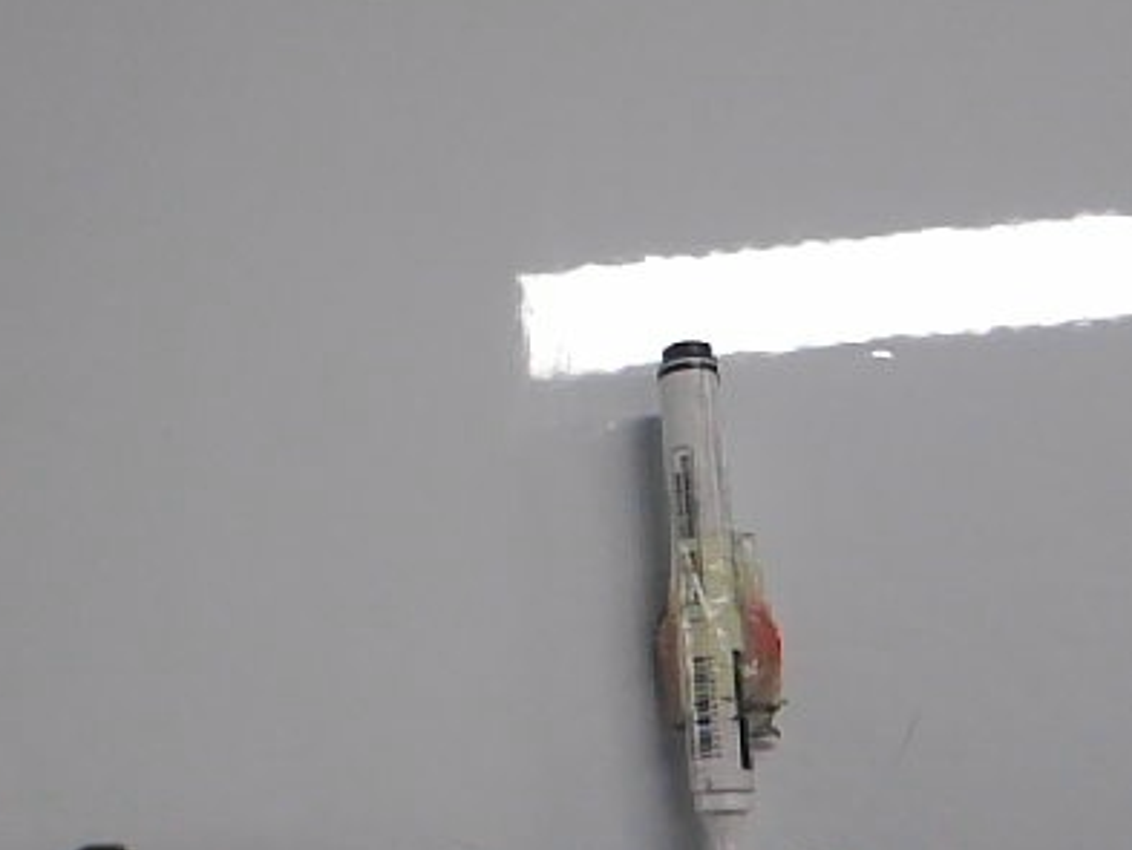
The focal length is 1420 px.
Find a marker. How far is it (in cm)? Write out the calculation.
Position in the image: (721, 641)
Edges: (661, 626), (773, 626)
Apparent span = 773 − 661 = 112 px
True span ≈ 2.8 cm
Depth = focal length × true span / apparent span = 1420 × 2.8 / 112 = 35.5 cm
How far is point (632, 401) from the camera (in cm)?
37.3
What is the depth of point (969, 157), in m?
0.39
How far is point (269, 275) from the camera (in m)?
0.39
